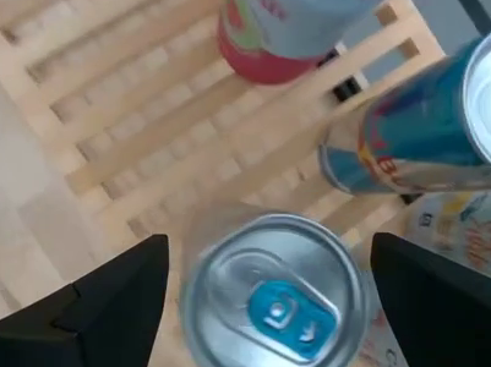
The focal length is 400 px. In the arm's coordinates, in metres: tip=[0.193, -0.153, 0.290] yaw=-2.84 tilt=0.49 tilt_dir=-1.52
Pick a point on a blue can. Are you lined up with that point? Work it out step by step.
Blue can: pixel (274, 307)
Spot straight below the gripper: (274, 246)
Error right in the picture ≈ -0.001 m
Error up in the picture ≈ -0.016 m
Picture right, in the arm's axes = (cos(yaw), sin(yaw)) = (cos(-2.84), sin(-2.84)) = (-0.955, -0.297)
Picture up, in the arm's axes = (-sin(yaw), cos(yaw)) = (0.297, -0.955)
Move = error right * picture right + error up * picture up = -0.001 * (-0.955, -0.297) + (-0.016) * (0.297, -0.955) = (-0.004, 0.016) m
Goal = tip + move = (0.193, -0.153) + (-0.004, 0.016) = (0.189, -0.137) m
Distance to move = sqrt((-0.004)^2 + 0.016^2) = 0.016 m
Lined up (within 0.02 m)? 0.016 < 0.02, so yes
